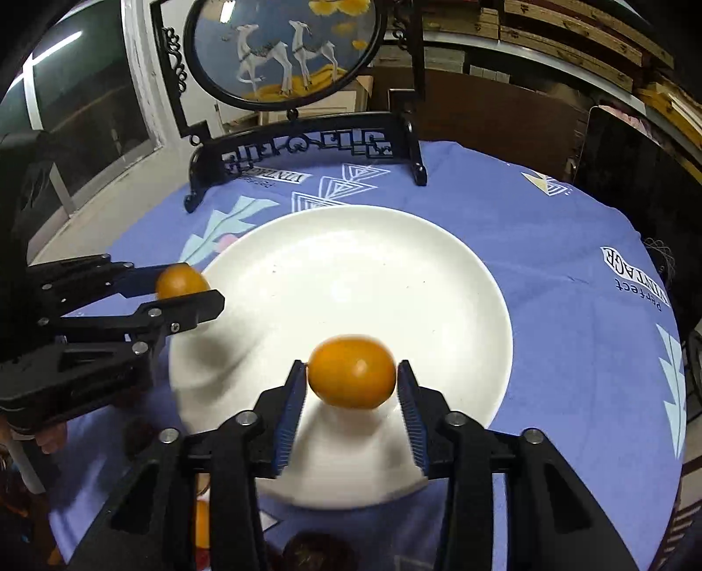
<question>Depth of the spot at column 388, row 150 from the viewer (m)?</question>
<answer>0.393 meters</answer>
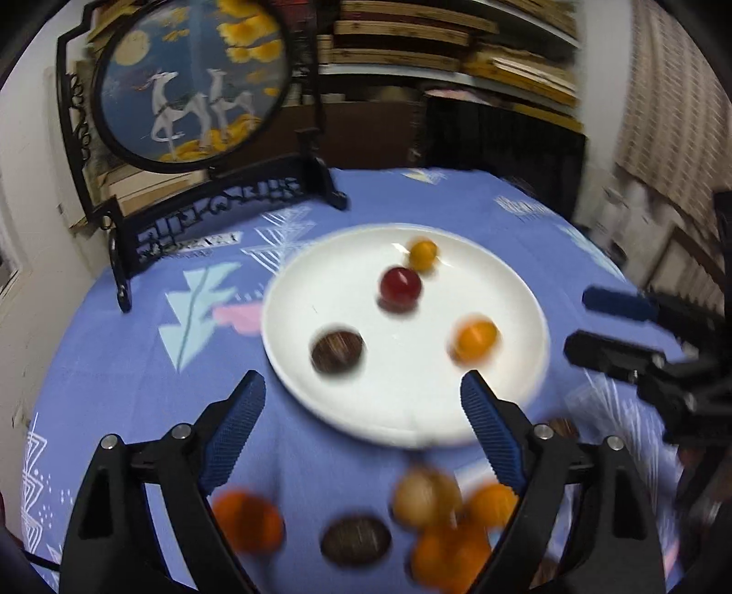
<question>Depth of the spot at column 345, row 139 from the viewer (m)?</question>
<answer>1.001 meters</answer>
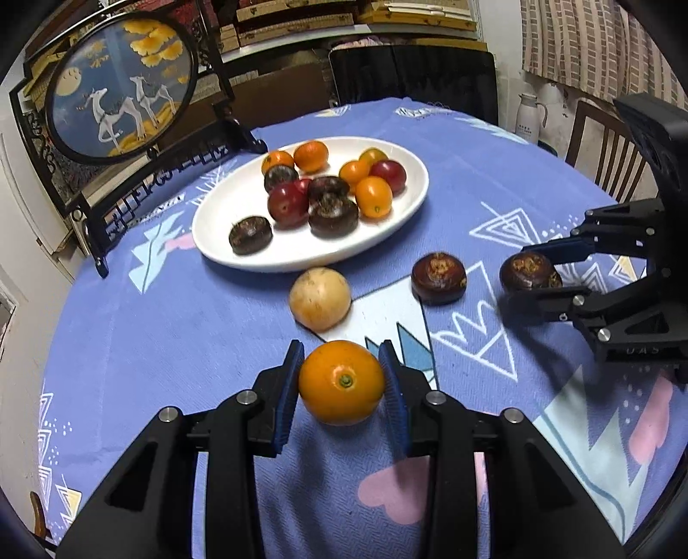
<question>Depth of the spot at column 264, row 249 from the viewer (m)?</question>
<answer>0.235 meters</answer>
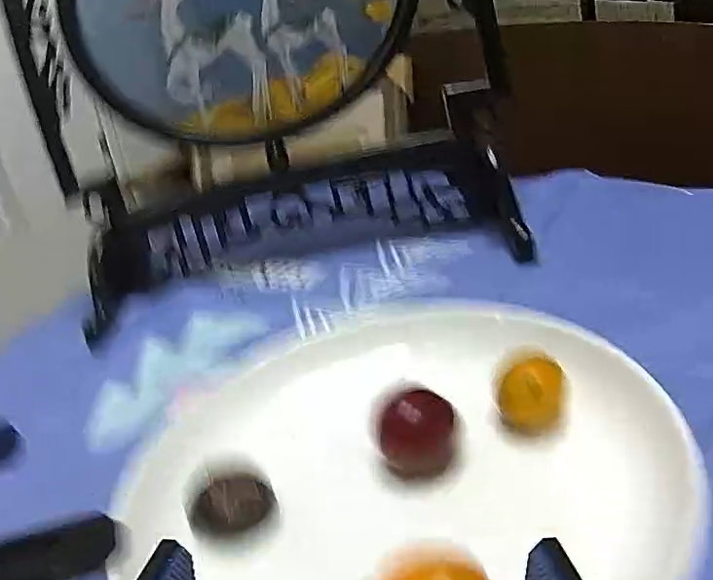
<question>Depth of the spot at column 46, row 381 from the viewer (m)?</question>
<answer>0.453 meters</answer>
